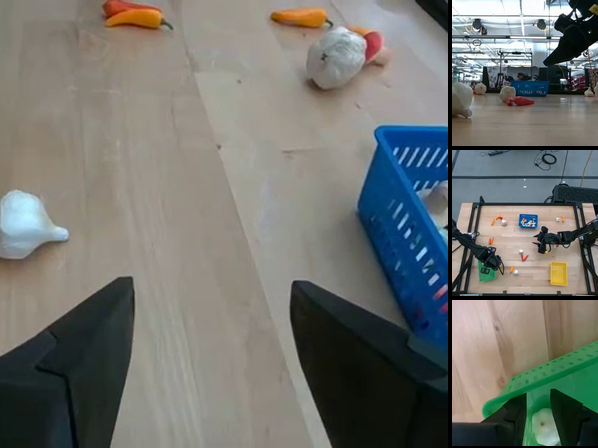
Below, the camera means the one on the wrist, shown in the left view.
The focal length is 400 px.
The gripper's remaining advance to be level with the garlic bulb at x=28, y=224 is 3.7 in.
